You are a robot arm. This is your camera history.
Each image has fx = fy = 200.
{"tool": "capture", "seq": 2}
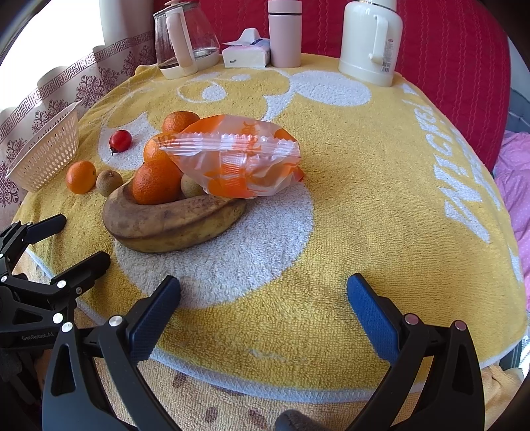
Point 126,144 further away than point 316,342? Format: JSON {"result": true}
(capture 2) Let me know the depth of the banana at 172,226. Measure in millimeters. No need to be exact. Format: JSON {"result_mm": 109}
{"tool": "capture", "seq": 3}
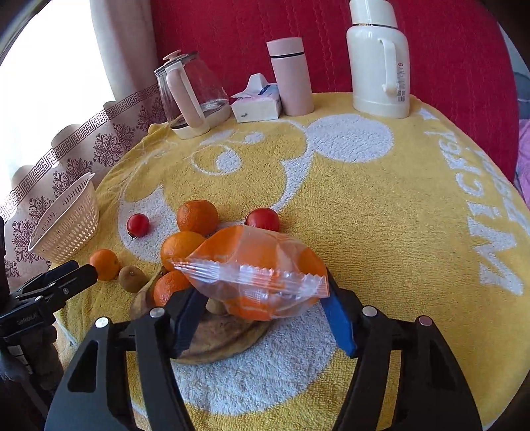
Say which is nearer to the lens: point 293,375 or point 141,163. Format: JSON {"result": "point 293,375"}
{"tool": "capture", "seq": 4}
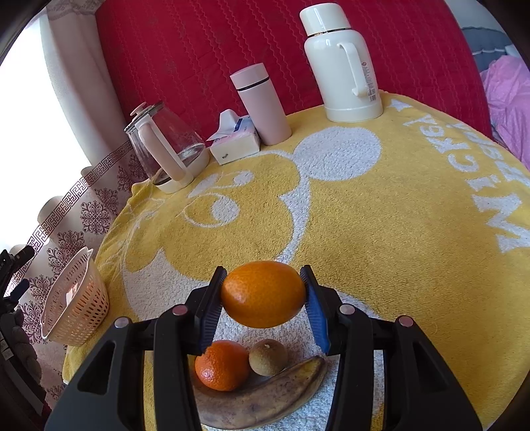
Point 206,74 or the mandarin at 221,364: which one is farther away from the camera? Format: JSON {"result": "point 206,74"}
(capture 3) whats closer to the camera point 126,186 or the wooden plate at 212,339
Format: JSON {"result": "wooden plate at 212,339"}
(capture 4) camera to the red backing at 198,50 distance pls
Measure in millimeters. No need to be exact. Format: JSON {"result_mm": 572}
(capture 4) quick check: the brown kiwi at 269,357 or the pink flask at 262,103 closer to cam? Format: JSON {"result": "brown kiwi"}
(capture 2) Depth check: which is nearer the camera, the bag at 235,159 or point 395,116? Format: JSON {"result": "bag at 235,159"}
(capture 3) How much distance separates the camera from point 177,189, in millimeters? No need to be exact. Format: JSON {"result_mm": 267}
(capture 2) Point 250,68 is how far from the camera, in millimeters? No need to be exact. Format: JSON {"result_mm": 335}
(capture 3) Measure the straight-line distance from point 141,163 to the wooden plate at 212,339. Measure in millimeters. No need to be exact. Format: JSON {"result_mm": 382}
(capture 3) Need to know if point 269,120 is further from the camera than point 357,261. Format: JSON {"result": true}
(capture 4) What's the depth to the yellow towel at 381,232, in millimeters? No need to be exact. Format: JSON {"result_mm": 156}
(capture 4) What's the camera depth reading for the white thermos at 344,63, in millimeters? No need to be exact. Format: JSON {"result_mm": 249}
